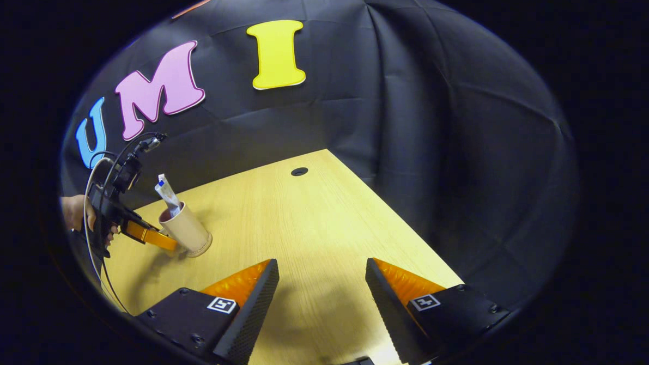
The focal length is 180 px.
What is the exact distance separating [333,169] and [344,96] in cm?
30.7

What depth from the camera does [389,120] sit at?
53.6 centimetres

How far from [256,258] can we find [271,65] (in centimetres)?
57.4

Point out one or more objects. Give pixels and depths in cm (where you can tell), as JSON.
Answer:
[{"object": "toothpaste", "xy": [167, 193]}, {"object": "coaster", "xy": [202, 248], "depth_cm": 27.9}, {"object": "cup", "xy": [186, 229], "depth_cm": 25.3}]

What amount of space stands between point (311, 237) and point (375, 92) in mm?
582

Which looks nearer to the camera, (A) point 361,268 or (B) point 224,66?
(A) point 361,268

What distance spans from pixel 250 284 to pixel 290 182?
39.8 centimetres

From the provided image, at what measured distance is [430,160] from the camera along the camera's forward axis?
1.603 feet

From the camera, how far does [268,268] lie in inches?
4.82

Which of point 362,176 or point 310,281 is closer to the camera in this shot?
point 310,281

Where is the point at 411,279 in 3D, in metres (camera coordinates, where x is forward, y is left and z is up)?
(0.095, -0.063, -0.078)

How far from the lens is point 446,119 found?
398mm

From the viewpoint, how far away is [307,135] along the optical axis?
608 millimetres

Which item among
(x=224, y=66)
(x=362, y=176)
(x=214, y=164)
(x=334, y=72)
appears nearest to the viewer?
(x=224, y=66)

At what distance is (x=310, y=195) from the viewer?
411 millimetres

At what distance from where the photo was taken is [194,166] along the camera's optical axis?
1.654 ft

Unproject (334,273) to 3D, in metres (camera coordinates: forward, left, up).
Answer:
(0.221, -0.015, -0.147)

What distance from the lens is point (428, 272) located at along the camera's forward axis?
18.6cm
